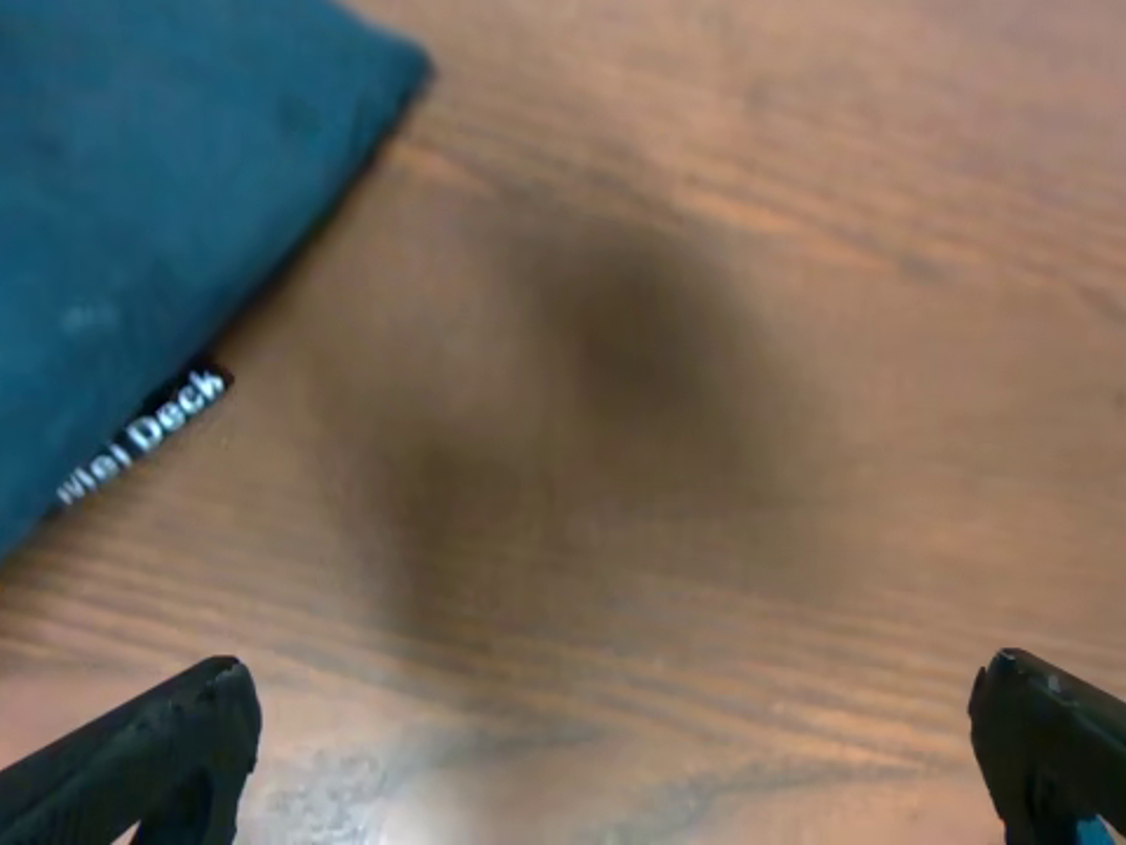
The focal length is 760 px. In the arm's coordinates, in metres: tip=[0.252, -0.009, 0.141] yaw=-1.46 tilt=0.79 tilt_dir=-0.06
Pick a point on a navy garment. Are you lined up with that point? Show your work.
Navy garment: at (120, 142)
Going straight down, the gripper lands at: (531, 685)
Gap right in the image ≈ -0.118 m
Gap up in the image ≈ 0.134 m
Image right, in the arm's axes = (cos(yaw), sin(yaw)) = (cos(-1.46), sin(-1.46)) = (0.111, -0.994)
Image up, in the arm's axes = (-sin(yaw), cos(yaw)) = (0.994, 0.111)
Move = gap right · image right + gap up · image up = -0.118 · (0.111, -0.994) + 0.134 · (0.994, 0.111) = (0.120, 0.132) m
Target = tip + move = (0.252, -0.009) + (0.120, 0.132) = (0.372, 0.123) m
Length of the move = √(0.120² + 0.132²) = 0.178 m
Lined up (within 0.02 m)? 0.178 ≥ 0.02, so no
